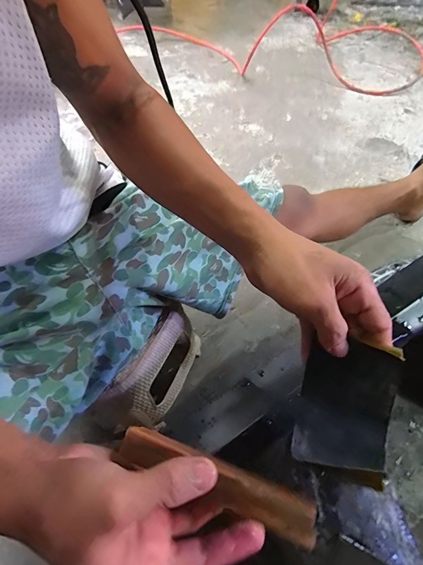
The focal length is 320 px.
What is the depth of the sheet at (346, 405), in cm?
25.8
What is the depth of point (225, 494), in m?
0.207
